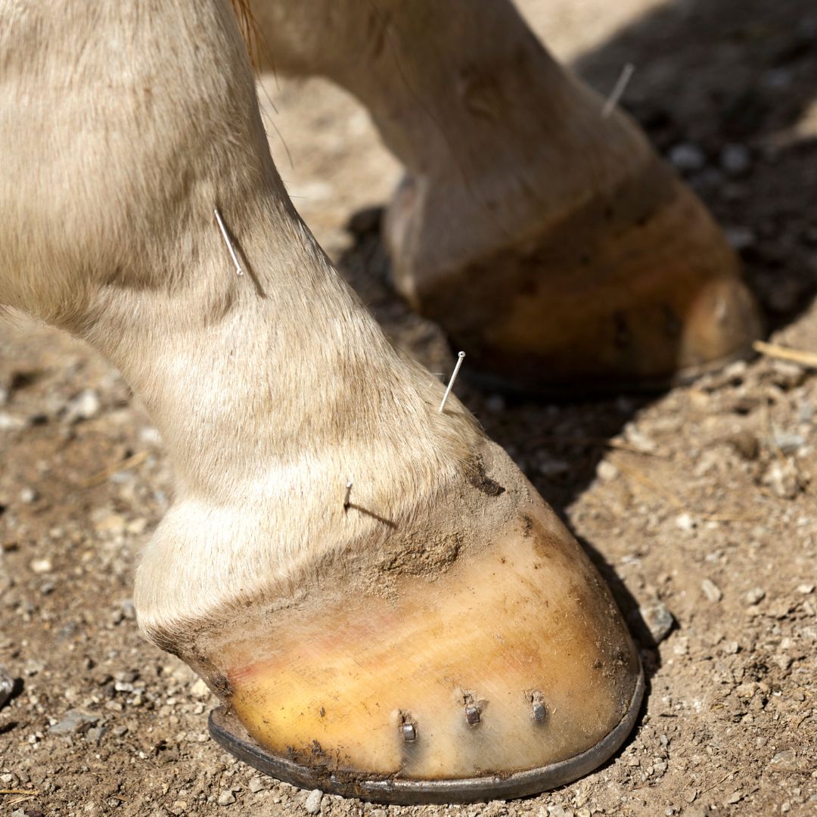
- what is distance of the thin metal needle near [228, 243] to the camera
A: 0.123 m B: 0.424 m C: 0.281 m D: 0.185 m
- B: 0.424 m
